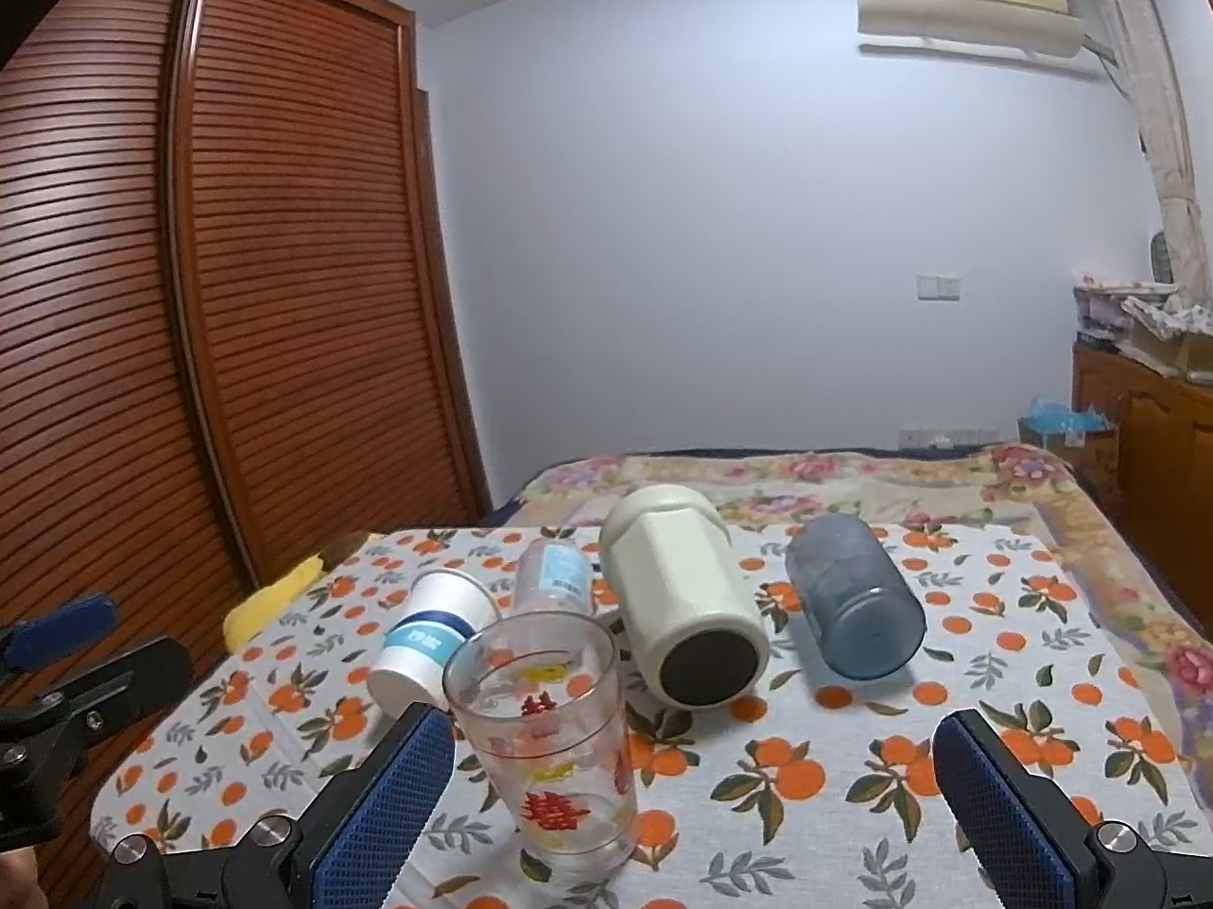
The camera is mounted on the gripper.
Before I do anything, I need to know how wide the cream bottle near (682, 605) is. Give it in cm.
7 centimeters.
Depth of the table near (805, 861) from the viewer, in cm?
22 centimeters.
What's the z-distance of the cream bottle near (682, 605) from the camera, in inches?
11 inches.
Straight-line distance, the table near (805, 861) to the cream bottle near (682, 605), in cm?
14 centimeters.
